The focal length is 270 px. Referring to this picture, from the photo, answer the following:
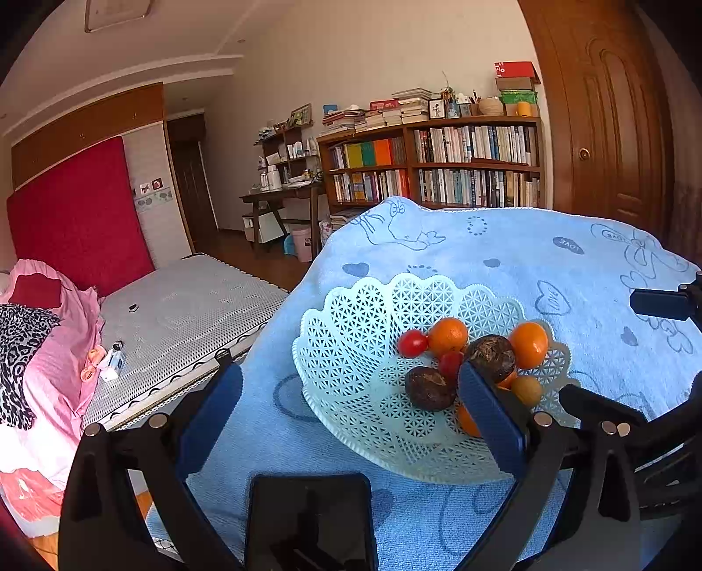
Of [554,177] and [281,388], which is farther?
[554,177]

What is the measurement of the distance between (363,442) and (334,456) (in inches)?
1.28

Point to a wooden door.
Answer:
(614,132)

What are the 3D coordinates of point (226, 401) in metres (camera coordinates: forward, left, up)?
(0.093, 0.049, -0.045)

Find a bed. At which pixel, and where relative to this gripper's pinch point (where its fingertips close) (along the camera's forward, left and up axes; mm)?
(175,316), offset (992, 842, -106)

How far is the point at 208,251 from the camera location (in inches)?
144.10

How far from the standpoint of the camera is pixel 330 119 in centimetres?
173.8

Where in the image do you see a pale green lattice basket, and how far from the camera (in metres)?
(351, 352), 0.223 metres

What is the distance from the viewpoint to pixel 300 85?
6.693 ft

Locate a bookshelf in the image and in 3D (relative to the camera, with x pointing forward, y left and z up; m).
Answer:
[438, 163], at (1.414, -0.536, 0.736)

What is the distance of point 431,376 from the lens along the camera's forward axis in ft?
0.596

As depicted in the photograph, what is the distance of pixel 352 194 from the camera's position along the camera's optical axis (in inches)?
79.48

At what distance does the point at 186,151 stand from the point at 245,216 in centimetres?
292.0

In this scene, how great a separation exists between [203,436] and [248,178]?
3.944m

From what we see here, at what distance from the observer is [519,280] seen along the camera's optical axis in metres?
0.327

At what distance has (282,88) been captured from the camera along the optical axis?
2.224 meters

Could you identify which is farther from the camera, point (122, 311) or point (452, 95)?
point (122, 311)

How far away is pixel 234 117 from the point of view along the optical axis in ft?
10.176

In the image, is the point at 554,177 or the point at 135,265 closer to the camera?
the point at 554,177

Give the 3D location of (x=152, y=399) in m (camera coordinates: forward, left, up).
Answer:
(0.687, 0.673, -0.383)

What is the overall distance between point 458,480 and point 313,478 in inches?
3.54
